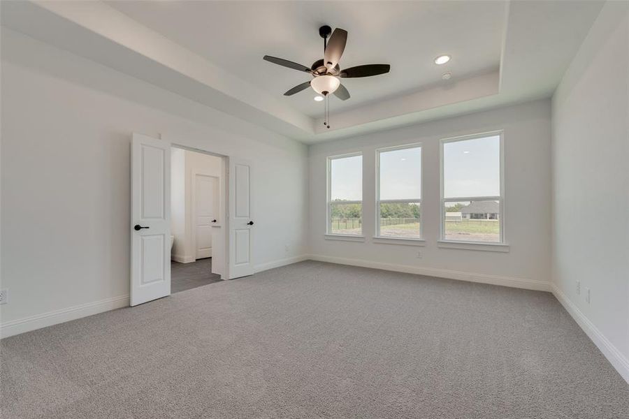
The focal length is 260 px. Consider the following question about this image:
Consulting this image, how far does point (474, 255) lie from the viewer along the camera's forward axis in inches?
165

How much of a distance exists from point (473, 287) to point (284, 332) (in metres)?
2.99

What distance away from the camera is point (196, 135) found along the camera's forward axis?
3.89 metres

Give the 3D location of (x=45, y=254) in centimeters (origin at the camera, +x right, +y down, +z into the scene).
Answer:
(-264, 44, 257)

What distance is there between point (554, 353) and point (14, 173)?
4.89m

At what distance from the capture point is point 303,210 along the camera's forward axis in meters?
6.06

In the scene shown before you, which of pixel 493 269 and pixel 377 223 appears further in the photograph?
pixel 377 223

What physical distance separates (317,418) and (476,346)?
1.54 m

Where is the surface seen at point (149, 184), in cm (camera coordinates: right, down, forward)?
(-206, -31, 327)

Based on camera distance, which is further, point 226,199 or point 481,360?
point 226,199

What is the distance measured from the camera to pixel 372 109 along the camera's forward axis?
462 cm

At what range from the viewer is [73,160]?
2.75m

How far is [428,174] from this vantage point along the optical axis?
4.64 metres

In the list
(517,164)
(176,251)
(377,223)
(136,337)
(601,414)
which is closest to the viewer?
(601,414)

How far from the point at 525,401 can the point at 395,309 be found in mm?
1490

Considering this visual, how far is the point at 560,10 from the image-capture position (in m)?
2.08

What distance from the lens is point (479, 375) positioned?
1790 mm

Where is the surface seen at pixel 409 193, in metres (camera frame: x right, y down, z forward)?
(1.78, -0.31, 4.91)

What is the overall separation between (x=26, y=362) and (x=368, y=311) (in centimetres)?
293

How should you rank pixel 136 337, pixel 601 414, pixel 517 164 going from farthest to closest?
pixel 517 164, pixel 136 337, pixel 601 414

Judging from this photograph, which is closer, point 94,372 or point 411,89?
point 94,372

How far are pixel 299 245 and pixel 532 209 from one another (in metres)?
4.18

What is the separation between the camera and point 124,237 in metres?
3.14
